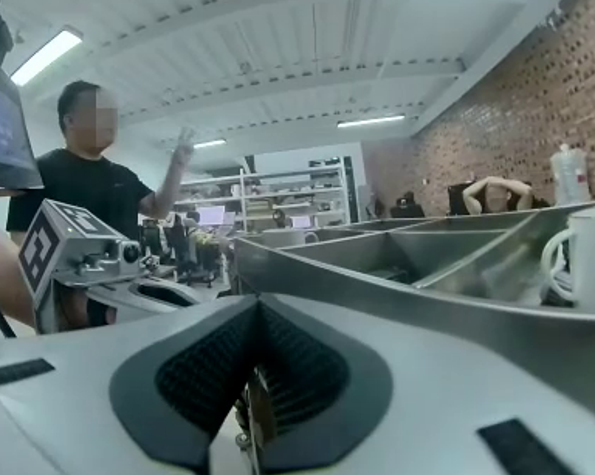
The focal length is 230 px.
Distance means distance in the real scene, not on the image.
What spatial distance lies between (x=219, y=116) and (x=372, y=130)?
250.0 cm

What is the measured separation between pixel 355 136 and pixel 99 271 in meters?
3.92

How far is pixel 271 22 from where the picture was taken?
56.23 inches

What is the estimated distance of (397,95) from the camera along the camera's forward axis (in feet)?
9.49

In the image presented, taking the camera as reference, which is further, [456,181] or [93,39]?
[456,181]

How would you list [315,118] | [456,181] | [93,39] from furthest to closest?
[315,118], [456,181], [93,39]

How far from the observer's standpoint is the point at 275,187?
366.2cm

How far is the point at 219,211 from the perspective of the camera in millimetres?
3473

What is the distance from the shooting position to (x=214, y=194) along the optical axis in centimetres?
370.8

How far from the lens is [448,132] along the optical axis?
9.144 feet

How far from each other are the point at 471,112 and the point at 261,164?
3.12m

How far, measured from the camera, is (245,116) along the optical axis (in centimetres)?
322.5

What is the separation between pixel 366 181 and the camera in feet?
13.01

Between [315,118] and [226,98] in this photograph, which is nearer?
[226,98]

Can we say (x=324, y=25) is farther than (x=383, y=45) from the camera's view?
No

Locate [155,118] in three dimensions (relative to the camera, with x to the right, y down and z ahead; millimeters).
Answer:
(-2045, -1645, 2675)

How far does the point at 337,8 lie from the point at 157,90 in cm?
233.2

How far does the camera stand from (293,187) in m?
3.65

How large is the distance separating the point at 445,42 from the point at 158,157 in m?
4.60

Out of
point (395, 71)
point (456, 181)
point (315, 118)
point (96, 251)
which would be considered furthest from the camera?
point (315, 118)

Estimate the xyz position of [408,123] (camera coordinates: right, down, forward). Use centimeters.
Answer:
(194.5, -183.4, 351.6)

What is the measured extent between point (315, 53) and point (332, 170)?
1866 mm

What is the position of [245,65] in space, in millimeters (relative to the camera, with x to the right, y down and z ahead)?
(-533, -1847, 2036)
